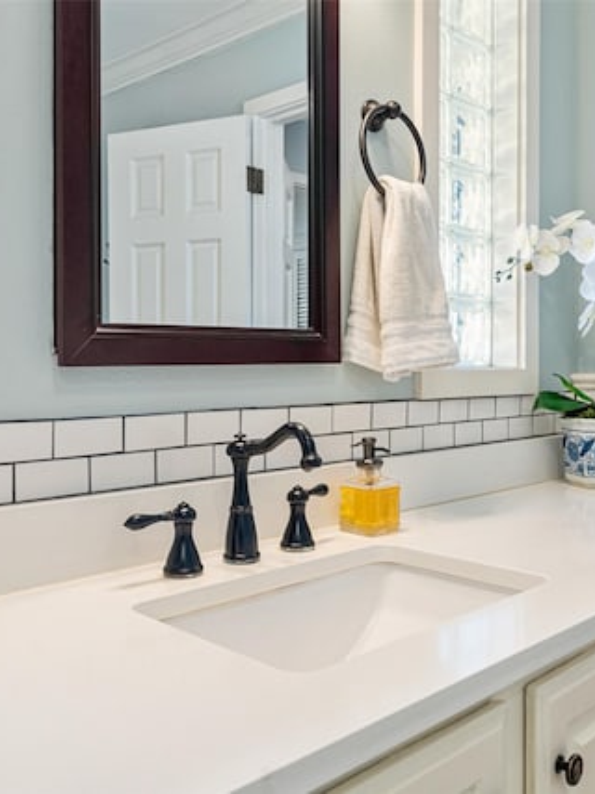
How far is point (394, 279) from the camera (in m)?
1.44
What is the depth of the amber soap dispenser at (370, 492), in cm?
128.9
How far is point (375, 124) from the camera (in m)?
1.47
